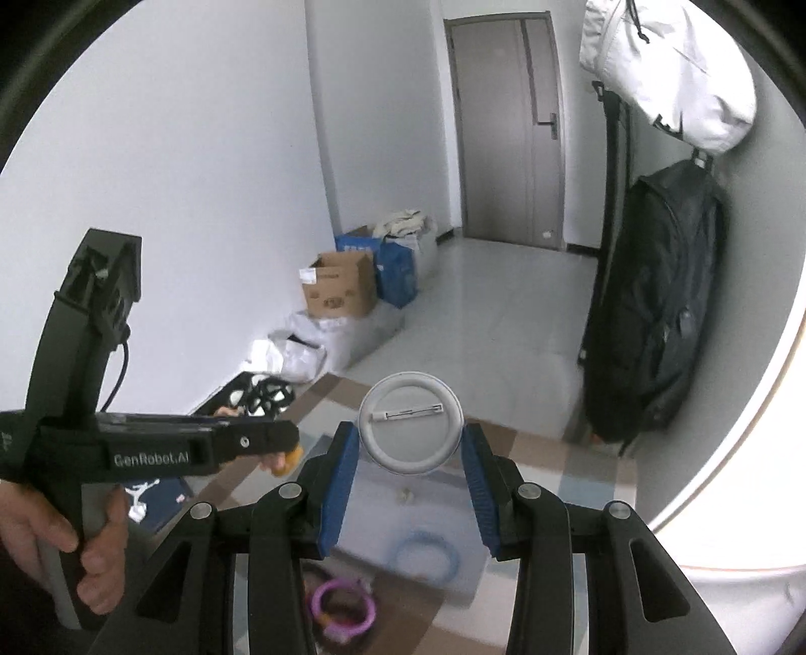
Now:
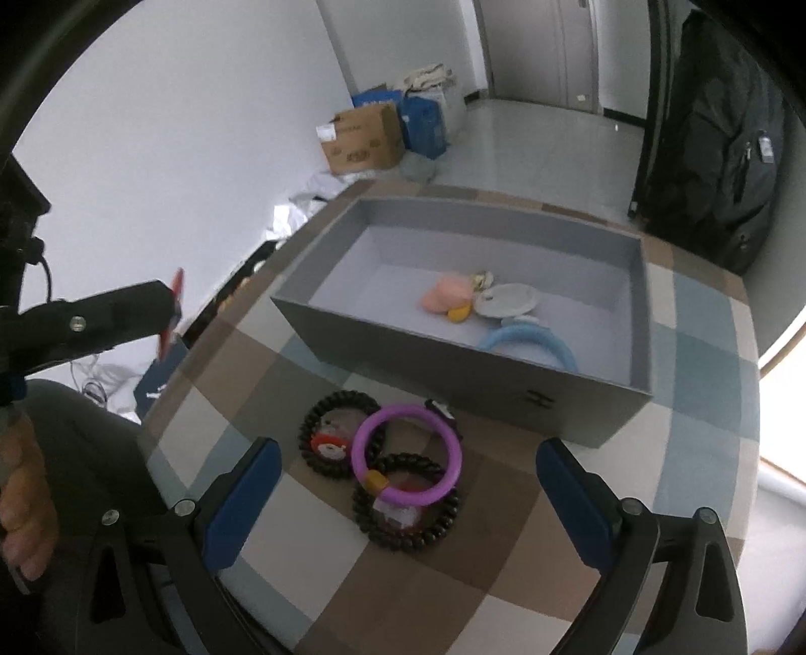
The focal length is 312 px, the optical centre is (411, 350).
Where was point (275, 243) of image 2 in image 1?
[251, 376]
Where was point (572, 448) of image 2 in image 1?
[451, 607]
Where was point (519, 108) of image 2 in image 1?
[488, 247]
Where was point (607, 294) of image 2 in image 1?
hidden
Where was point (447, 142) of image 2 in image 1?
[417, 289]
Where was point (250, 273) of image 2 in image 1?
[227, 403]
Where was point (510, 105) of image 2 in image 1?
[480, 244]
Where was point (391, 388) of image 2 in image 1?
[340, 563]
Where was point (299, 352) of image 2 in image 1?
hidden
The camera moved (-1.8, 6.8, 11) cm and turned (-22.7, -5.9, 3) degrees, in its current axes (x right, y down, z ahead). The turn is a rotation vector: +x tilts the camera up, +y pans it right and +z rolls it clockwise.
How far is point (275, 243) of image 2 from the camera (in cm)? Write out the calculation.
Same point in image 1: (251, 376)
Lens distortion: too large to triangulate
Depth ≈ 97.4 cm
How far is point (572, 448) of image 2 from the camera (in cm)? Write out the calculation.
Same point in image 1: (451, 607)
Lens distortion: too large to triangulate
Depth ≈ 13.7 cm
